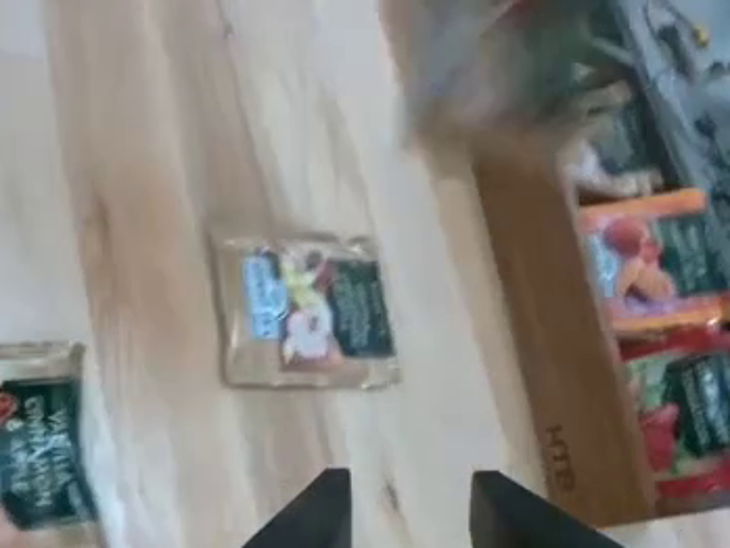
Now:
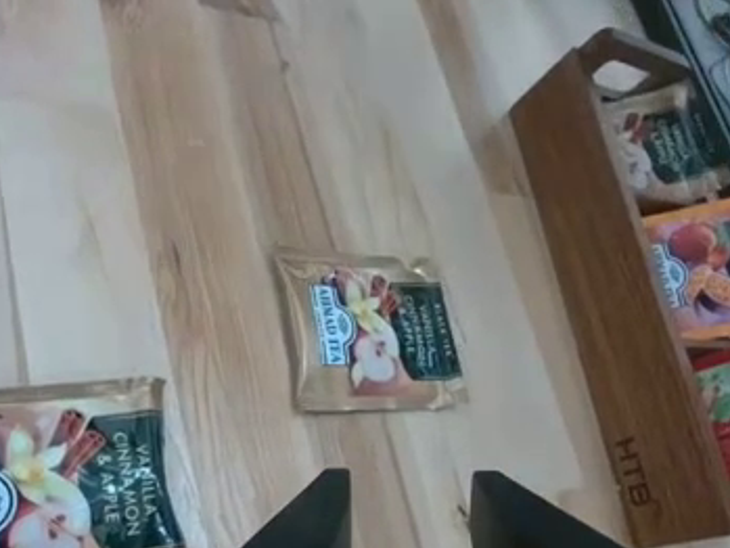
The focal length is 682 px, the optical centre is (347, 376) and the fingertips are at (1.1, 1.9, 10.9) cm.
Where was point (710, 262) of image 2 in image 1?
[642, 255]
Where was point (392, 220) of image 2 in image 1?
[331, 196]
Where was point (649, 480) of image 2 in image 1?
[575, 466]
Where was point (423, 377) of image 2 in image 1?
[357, 355]
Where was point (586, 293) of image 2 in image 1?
[523, 281]
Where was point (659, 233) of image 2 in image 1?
[596, 224]
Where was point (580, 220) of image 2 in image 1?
[521, 209]
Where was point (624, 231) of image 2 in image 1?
[563, 221]
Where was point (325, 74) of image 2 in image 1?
[269, 41]
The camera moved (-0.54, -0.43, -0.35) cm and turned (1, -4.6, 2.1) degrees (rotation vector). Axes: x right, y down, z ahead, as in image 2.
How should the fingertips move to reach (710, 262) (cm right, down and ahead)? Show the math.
In image 1: (642, 255)
Lens distortion: small
Without the rotation = (642, 255) rotated by (-1, 4.6, -2.1) degrees = (704, 251)
Parallax in y = 251 − 262 = -11 px
Pixels from centre = 251 − 376 = -125 px
Depth = (focal length × move down − pixels from centre × move ahead) ÷ parallax = (682 × (-0.43) − (-125) × (-0.35)) ÷ (-11) = (-293.26 − 43.75) ÷ (-11) = -337.01 ÷ (-11) = 30.6 cm
Right of the camera = (x − centre x) × depth ÷ focal length = (710 − 347) × 30.6 ÷ 682 = 16.3 cm
Down from the camera = (y − centre y) × depth ÷ focal length = (262 − 376) × 30.6 ÷ 682 = -5.1 cm
Offset = (right, down, depth) − fingertips = (16.3, -5.1, 30.6) − (1.1, 1.9, 10.9) = (15.2, -7.0, 19.7) cm
Would the fingertips close on that exact spot? no
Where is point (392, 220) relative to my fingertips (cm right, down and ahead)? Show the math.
In image 1: (331, 196)
Lens distortion: small, but the parallax is too slight for a reliable depth
Depth by eye ≈ 30.1 cm
Right of the camera = (x − centre x) × depth ÷ focal length = (392 − 347) × 30.1 ÷ 682 = 2.0 cm
Down from the camera = (y − centre y) × depth ÷ focal length = (220 − 376) × 30.1 ÷ 682 = -6.9 cm
Offset = (right, down, depth) − fingertips = (2.0, -6.9, 30.1) − (1.1, 1.9, 10.9) = (0.9, -8.8, 19.2) cm
Would the fingertips close on that exact spot? no
